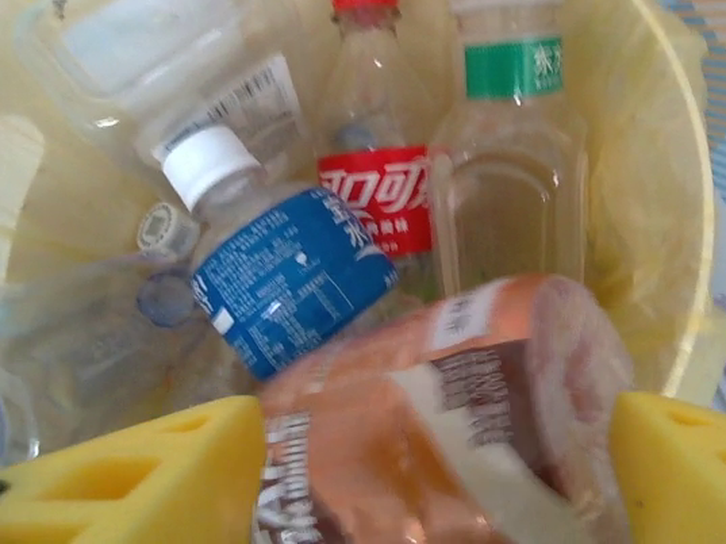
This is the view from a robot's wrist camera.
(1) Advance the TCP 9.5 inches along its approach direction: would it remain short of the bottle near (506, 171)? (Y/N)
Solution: N
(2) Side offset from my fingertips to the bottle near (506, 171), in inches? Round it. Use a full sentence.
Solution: The sideways correction needed to align the end effector with the bottle near (506, 171) is 1 inch right.
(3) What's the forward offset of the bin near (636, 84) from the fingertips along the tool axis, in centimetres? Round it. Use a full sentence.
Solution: The approach depth from the fingertips to the bin near (636, 84) is about 11 centimetres.
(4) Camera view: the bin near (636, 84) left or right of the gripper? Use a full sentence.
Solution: Compared with the jaws, the bin near (636, 84) is off to the right.
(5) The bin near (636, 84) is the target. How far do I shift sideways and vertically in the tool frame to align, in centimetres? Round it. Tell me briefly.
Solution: You'd move 7 centimetres to the right and 4 centimetres up.
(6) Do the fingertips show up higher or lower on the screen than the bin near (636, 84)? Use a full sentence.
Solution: In the frame, the fingertips appear lower than the bin near (636, 84).
